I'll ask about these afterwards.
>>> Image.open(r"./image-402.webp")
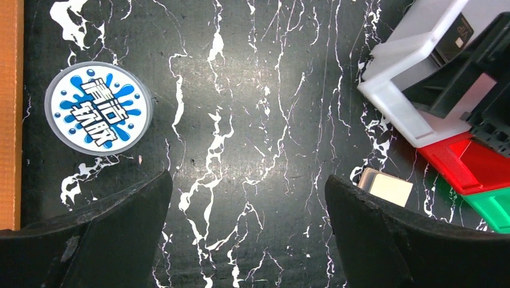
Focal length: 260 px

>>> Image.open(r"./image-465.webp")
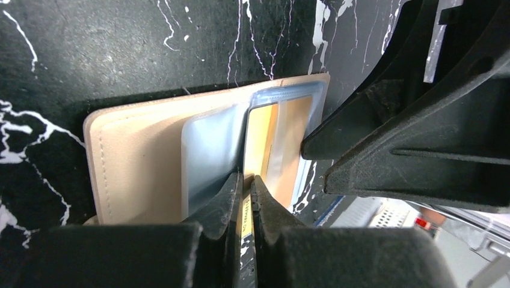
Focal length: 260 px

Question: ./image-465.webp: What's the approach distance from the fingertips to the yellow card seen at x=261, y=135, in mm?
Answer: 15 millimetres

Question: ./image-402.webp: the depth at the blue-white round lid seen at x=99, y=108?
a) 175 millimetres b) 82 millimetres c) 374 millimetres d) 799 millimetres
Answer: a) 175 millimetres

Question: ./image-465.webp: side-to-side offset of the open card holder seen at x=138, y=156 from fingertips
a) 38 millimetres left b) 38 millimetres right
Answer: a) 38 millimetres left

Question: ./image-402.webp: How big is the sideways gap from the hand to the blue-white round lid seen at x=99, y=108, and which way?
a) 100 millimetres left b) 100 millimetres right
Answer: a) 100 millimetres left

